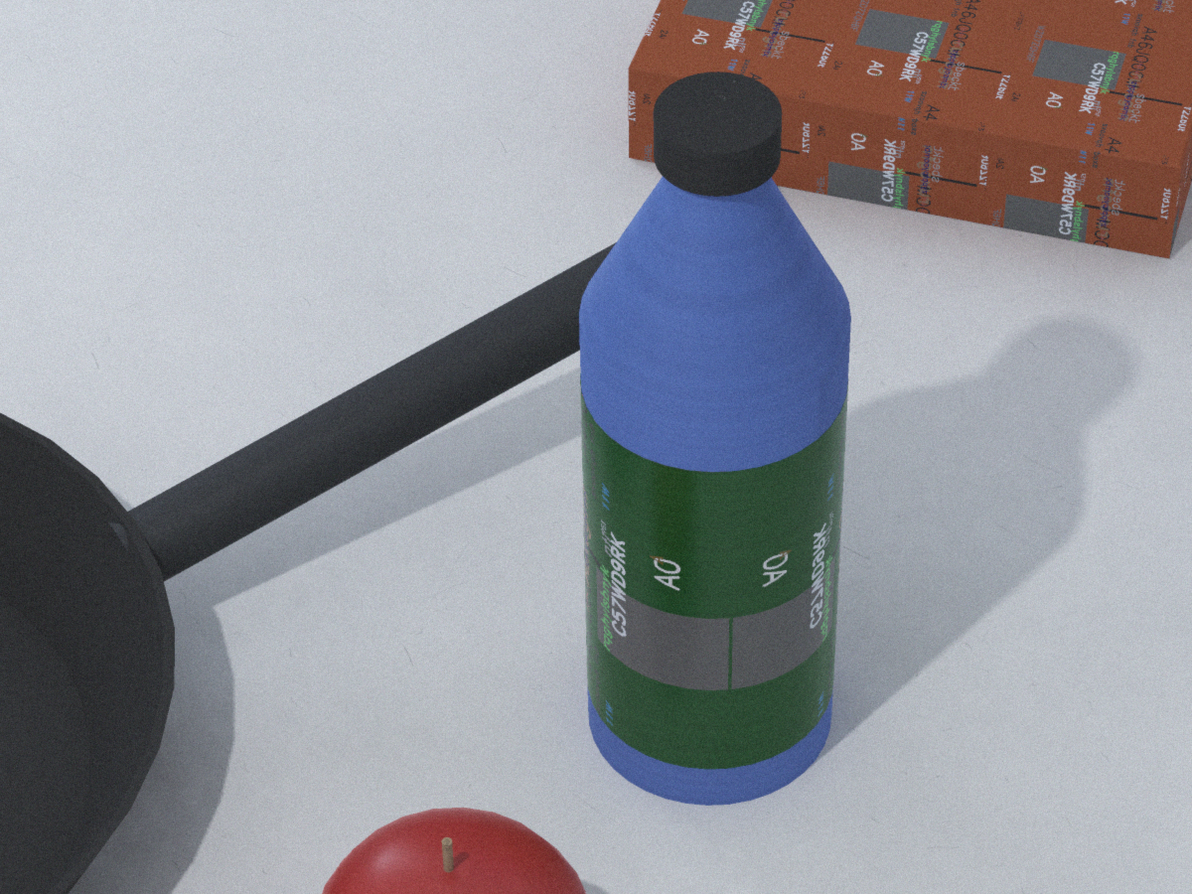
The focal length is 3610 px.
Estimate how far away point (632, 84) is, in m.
1.136
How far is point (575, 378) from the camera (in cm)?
108.6
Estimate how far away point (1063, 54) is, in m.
1.133
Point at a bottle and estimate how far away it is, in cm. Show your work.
Pixel: (713, 464)
Opposite edges: (581, 438), (844, 438)
Span in the image = 844 - 581 = 263 px
Actual span ≈ 6.6 cm
Distance = focal length * actual span / span in the image = 3610 * 6.6 / 263 = 90.6 cm
